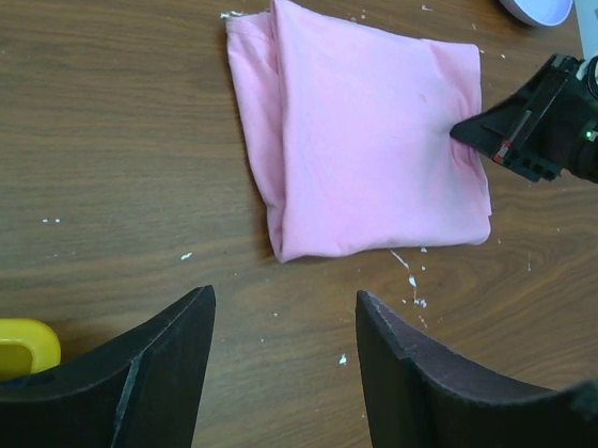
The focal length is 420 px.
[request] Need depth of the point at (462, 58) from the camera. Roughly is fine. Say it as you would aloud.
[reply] forty-four centimetres
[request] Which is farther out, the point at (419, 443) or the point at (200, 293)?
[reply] the point at (200, 293)
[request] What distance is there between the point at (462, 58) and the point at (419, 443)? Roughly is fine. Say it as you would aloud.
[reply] forty-six centimetres
